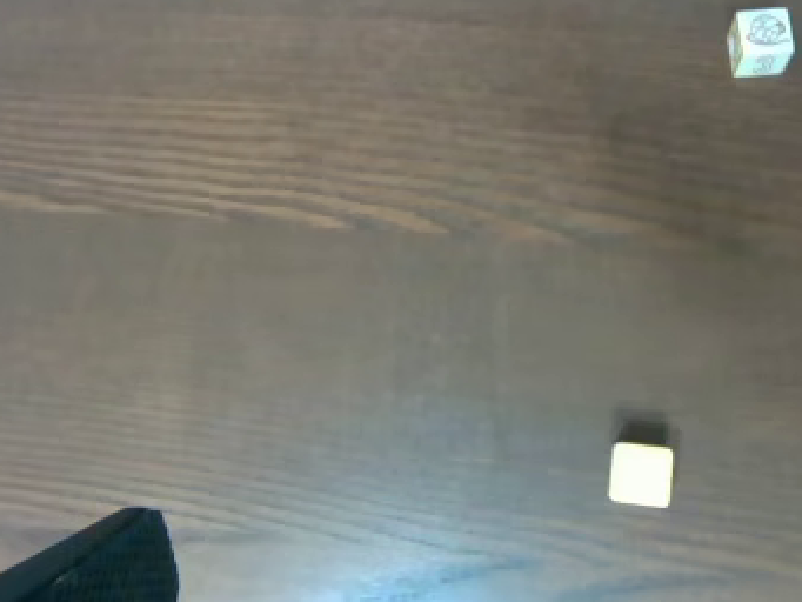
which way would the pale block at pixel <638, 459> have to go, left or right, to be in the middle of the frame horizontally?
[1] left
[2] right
[1] left
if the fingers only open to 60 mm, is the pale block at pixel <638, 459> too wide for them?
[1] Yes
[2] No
[2] No
